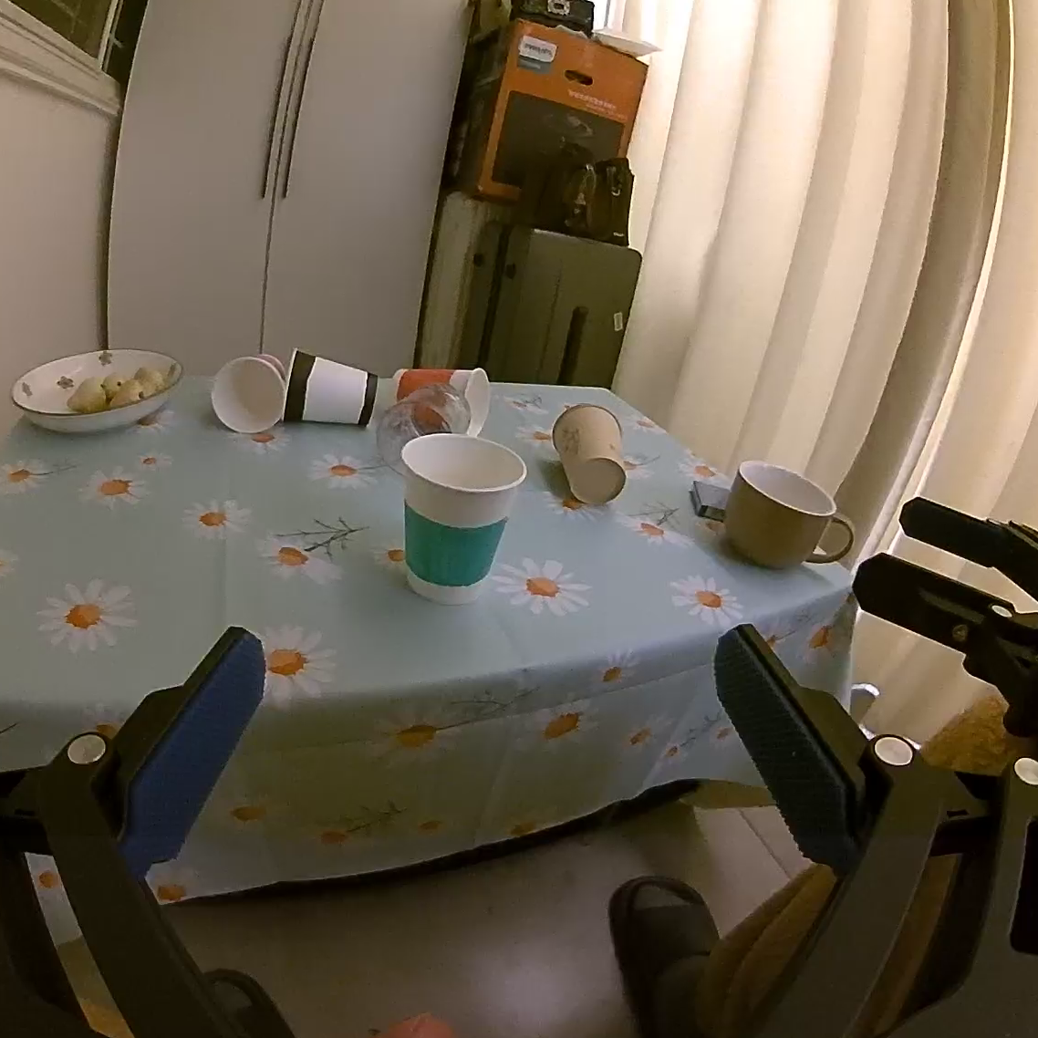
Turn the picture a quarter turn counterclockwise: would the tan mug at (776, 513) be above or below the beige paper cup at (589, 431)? above
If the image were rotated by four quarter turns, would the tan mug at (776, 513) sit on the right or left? right
